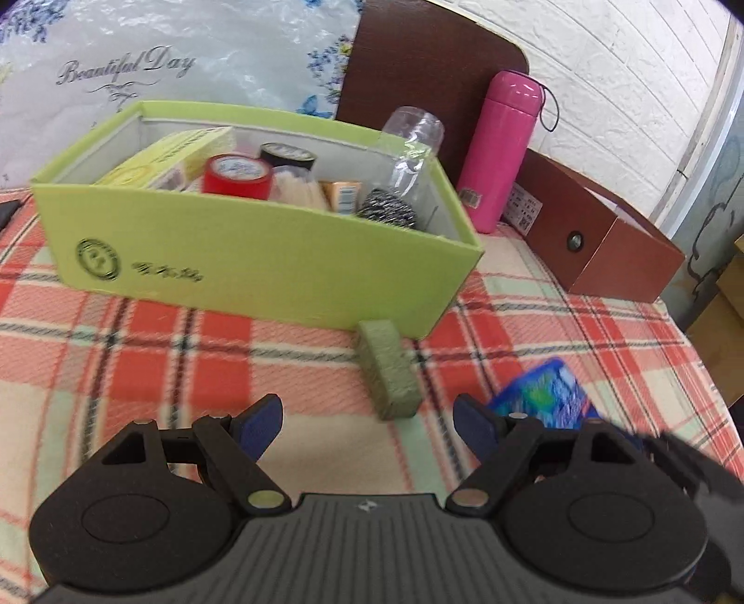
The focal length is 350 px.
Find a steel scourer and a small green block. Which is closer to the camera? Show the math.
Steel scourer: at (388, 212), depth ≈ 24.6 cm
Small green block: at (388, 374), depth ≈ 19.0 cm
Comparison: 19.0 < 24.6
Closer: small green block
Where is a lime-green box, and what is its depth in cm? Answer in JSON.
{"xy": [261, 265], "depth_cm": 18.2}
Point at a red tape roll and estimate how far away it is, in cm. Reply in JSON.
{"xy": [237, 174], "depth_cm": 18.6}
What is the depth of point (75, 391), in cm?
13.8
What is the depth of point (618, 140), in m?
0.409
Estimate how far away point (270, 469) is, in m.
0.154
